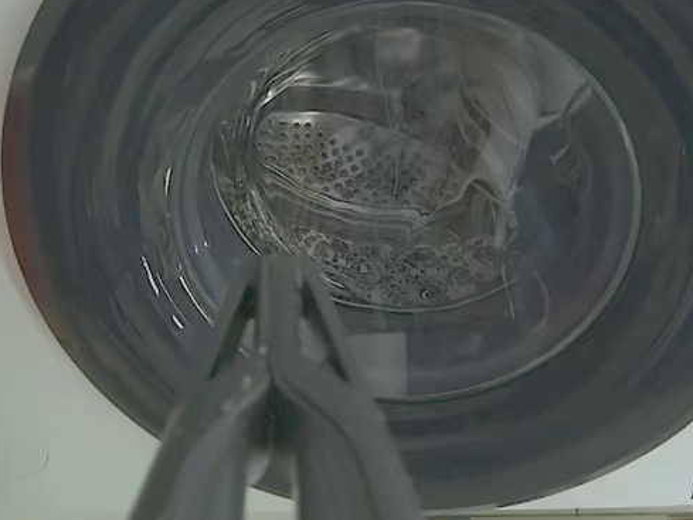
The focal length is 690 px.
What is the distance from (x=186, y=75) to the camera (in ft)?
1.314

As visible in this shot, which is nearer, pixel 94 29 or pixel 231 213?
pixel 94 29

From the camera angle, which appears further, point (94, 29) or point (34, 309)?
point (34, 309)

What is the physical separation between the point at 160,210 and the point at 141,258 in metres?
0.038

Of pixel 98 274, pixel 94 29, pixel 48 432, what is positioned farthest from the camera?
pixel 48 432

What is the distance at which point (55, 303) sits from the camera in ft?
1.516

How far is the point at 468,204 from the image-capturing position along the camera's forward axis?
0.479m

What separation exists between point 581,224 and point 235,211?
228 mm

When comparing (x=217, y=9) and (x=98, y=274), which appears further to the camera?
(x=98, y=274)

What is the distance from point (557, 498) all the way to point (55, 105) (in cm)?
48.1

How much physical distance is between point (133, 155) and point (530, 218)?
0.262 meters

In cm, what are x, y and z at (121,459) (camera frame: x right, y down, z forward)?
(-20.0, 17.9, 60.0)

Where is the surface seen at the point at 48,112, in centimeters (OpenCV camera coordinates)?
(-17.5, -8.7, 39.1)

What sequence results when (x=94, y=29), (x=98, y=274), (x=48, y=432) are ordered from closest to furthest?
(x=94, y=29)
(x=98, y=274)
(x=48, y=432)

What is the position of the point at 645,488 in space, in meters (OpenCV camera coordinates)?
(0.239, 0.183, 0.579)

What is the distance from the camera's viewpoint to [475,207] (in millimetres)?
480

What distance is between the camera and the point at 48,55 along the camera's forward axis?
1.217ft

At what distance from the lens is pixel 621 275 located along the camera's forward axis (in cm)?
46.0

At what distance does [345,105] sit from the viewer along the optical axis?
44.5 cm

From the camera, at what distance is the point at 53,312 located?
0.466m

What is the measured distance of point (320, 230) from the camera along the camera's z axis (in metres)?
0.502

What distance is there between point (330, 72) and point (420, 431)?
28.0cm

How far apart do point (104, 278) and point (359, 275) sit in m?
0.185
